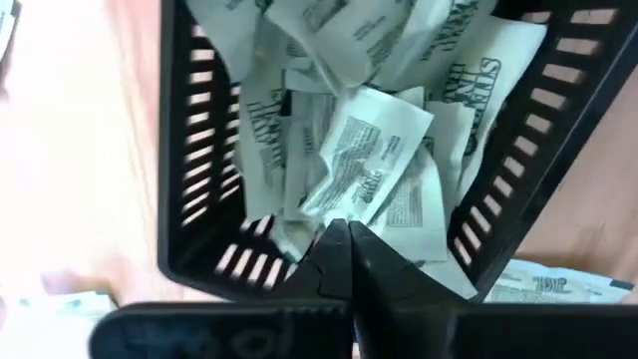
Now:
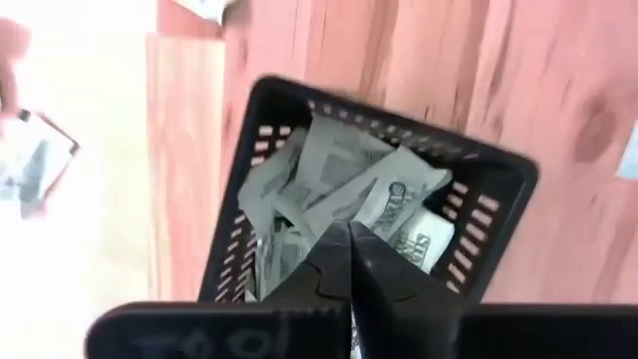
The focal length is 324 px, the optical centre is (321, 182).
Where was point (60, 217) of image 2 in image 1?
[18, 98]
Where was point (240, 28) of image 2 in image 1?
out of view
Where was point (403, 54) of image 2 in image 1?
out of view
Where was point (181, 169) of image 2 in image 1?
[142, 25]
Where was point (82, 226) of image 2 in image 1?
[44, 109]
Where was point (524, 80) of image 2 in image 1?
out of view
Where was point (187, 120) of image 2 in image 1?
out of view
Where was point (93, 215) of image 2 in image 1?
[53, 95]
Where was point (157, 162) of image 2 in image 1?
[110, 16]
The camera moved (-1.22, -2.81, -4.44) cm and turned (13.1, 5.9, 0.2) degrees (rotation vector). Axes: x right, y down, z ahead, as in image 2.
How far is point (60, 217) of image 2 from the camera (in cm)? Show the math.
Match in image 1: (18, 98)
Lens distortion: small
With the camera's turn undone = (18, 98) rotated by (-13.1, -5.9, -0.2) degrees = (-39, 170)
Shift in x = -39 - 60 = -99 px
Pixels from centre = -39 - 321 = -360 px
Depth = (focal length * move right - pixels from centre * move ahead) / shift = (324 * (-1.22) - (-360) * (-4.44)) / (-99) = (-395.28 - 1598.4) / (-99) = -1993.68 / (-99) = 20.1 cm
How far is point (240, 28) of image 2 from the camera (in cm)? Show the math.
Match in image 1: out of view, so can't triangulate
Depth ≈ 17.0 cm
